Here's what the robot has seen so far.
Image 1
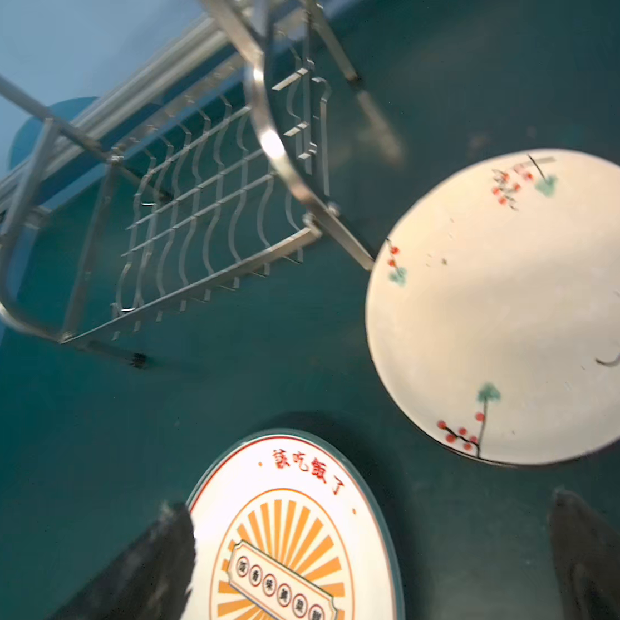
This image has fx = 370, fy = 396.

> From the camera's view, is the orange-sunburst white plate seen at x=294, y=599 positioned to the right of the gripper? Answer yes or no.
No
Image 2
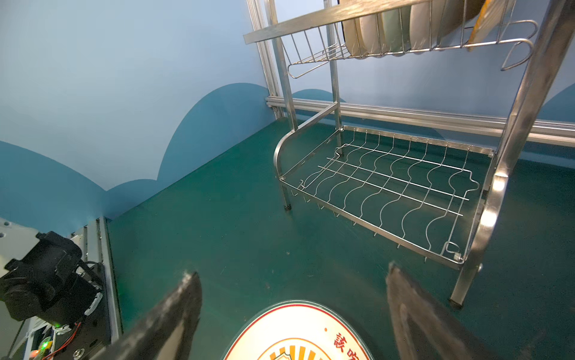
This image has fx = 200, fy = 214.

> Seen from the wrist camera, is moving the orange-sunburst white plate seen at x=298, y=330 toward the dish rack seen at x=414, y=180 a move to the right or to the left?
Right
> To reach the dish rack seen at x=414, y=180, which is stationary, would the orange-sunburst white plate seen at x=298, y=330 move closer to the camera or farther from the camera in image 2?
Farther
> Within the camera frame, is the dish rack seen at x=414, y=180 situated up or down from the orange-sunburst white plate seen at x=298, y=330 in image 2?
Up
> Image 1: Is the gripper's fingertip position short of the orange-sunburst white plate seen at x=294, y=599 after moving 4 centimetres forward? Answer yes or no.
Yes
